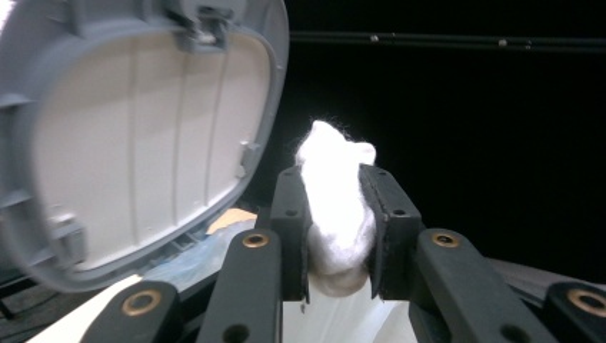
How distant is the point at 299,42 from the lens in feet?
4.72

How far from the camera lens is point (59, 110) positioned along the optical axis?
13.5 cm

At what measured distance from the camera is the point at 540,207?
1.16 metres

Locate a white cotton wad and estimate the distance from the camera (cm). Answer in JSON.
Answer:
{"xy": [336, 215], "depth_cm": 8.9}

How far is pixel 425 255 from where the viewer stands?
2.68 inches

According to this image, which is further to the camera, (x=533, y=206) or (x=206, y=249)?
(x=533, y=206)

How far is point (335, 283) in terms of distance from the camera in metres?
0.09

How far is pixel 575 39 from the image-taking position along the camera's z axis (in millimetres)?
965

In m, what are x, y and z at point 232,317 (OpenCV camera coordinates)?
(-0.012, 0.024, 0.051)

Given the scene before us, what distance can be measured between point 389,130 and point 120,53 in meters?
1.31

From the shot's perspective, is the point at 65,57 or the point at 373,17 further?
the point at 373,17

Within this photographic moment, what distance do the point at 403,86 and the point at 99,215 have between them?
1269 mm

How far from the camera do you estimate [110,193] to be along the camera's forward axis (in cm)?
18.2

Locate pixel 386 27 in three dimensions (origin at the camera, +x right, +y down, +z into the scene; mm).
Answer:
(331, -573, 1228)

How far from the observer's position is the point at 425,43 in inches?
46.29

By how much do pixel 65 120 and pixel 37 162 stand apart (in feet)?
0.07

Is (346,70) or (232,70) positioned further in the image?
(346,70)

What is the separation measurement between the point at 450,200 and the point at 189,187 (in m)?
1.30
